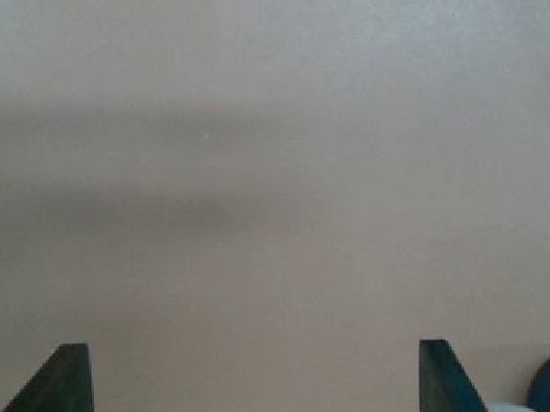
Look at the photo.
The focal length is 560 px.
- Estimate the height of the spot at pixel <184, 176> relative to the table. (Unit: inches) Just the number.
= 0.0
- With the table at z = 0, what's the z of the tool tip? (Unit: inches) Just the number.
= 15.4
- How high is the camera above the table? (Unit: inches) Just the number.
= 21.3
